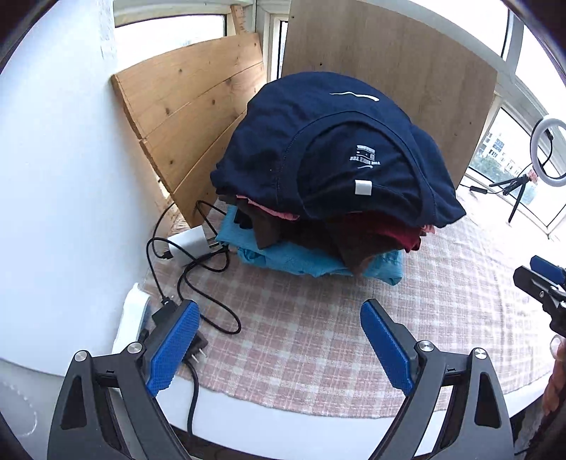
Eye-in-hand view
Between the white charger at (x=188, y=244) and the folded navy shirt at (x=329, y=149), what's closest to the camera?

the folded navy shirt

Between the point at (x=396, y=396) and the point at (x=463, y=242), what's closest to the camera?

the point at (x=396, y=396)

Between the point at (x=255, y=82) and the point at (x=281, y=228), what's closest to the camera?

the point at (x=281, y=228)

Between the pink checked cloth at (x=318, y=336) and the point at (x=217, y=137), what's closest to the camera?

the pink checked cloth at (x=318, y=336)

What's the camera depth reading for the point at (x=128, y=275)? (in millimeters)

241 millimetres

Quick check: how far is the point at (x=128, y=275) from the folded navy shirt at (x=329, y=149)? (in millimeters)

292 millimetres

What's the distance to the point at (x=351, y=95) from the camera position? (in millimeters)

229 millimetres

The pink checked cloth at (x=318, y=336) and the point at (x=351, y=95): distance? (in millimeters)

317 millimetres

